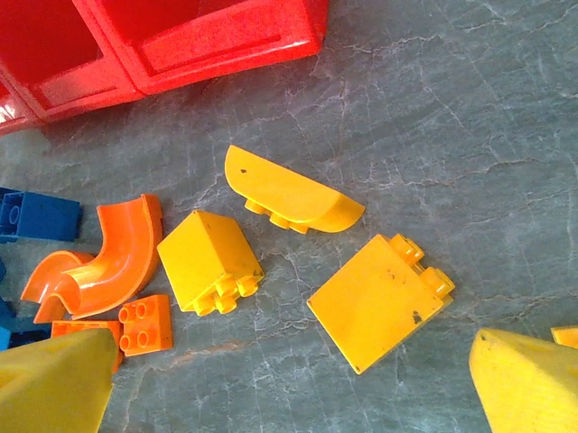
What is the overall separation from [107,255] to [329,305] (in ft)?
0.505

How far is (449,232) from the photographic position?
14.3 centimetres

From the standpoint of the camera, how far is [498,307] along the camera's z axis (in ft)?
0.425

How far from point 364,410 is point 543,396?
0.307 feet

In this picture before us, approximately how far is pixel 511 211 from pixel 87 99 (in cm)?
25.9

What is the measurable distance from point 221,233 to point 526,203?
13.2 cm

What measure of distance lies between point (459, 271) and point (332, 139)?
0.085 m

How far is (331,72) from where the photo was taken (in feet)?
0.605

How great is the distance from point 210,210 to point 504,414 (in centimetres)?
16.9

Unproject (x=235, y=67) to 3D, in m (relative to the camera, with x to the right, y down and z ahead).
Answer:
(-0.029, -0.075, 0.181)

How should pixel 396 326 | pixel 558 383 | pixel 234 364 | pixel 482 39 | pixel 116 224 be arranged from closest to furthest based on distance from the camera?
pixel 558 383 → pixel 396 326 → pixel 482 39 → pixel 234 364 → pixel 116 224

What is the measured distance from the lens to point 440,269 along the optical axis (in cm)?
14.2

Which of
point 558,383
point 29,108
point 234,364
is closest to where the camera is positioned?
point 558,383

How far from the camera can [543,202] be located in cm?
12.8

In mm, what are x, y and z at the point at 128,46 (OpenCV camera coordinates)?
(-91, -93, 194)

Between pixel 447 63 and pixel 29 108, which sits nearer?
pixel 447 63

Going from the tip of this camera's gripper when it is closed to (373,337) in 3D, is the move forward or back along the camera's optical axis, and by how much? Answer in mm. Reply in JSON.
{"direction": "forward", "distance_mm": 26}

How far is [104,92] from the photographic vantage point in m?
0.227

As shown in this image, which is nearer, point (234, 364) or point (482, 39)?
point (482, 39)

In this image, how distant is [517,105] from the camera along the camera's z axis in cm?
13.8

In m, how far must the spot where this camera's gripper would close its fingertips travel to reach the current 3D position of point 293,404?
0.088

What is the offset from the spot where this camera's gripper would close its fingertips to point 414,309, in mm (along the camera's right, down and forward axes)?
(39, -4, 21)

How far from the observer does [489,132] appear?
142 millimetres

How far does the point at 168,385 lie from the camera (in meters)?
0.203

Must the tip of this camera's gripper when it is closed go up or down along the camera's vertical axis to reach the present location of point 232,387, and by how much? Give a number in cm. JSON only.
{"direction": "down", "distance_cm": 5.5}

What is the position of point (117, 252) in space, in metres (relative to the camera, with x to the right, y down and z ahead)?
(-0.108, 0.024, 0.217)

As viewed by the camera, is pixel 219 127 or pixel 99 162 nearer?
pixel 219 127
